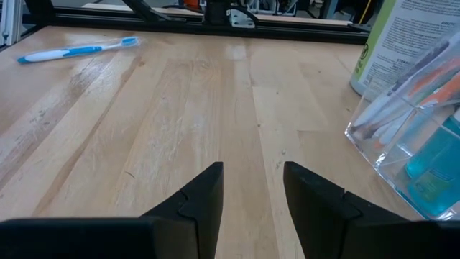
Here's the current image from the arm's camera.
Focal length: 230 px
Before approaching the blue-bristled toothbrush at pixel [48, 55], how far must I move horizontally and vertically to be lined up? Give it in centimetres. Format: JSON Count right and down as positive.
Answer:
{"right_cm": -31.0, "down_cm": -3.9}
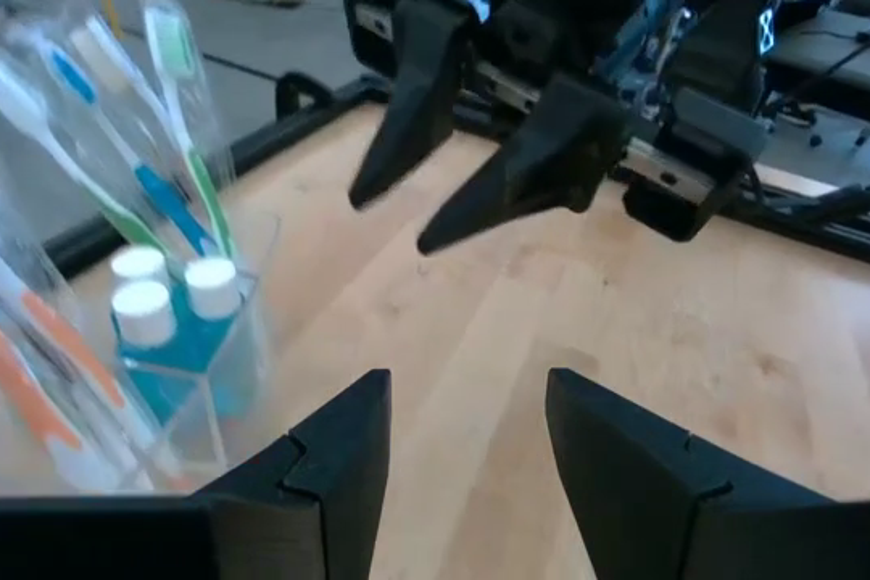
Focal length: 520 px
Before approaching the toothbrush at pixel [21, 105], how far must I move horizontally and vertically to be lined up? Give it in centimetres. Format: JSON Positive means right and down.
Answer:
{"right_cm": -17.8, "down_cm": -5.6}
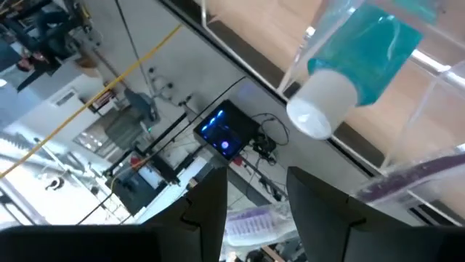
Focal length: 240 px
Before approaching the blue bottle at pixel [356, 64], how far must I move horizontally and vertically to be lined up? Give it in centimetres. Format: JSON Count right and down as positive.
Answer:
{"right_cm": 4.6, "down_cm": -4.8}
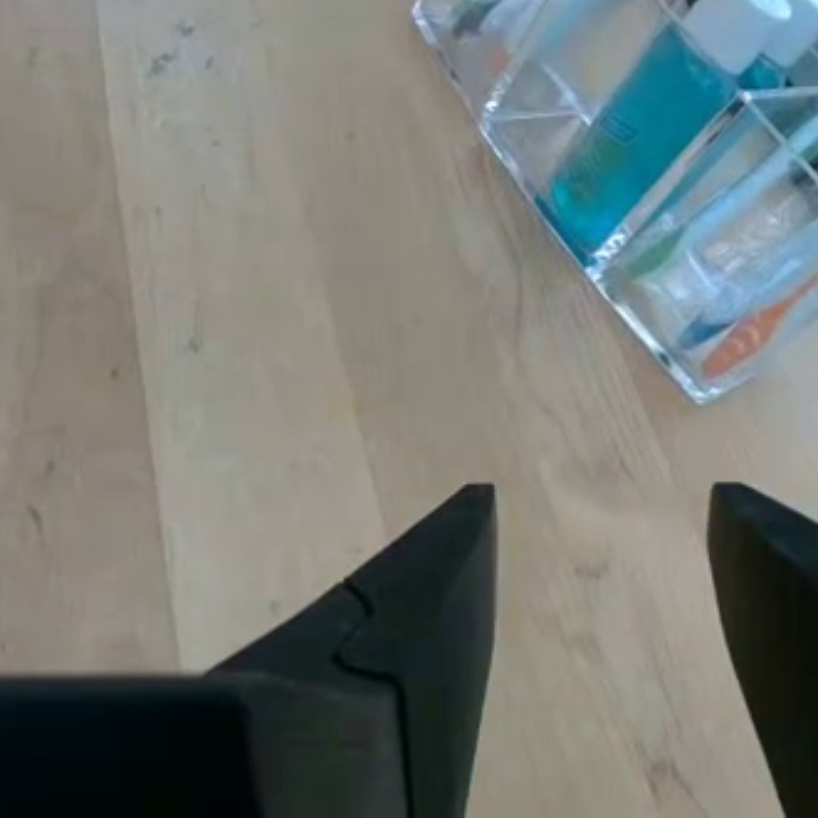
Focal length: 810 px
Before approaching the white cap at pixel [737, 13], how far must I move horizontally and vertically to be lined up? Give it in centimetres. Format: JSON Count right and down as positive.
Answer:
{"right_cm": 4.6, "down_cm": -7.2}
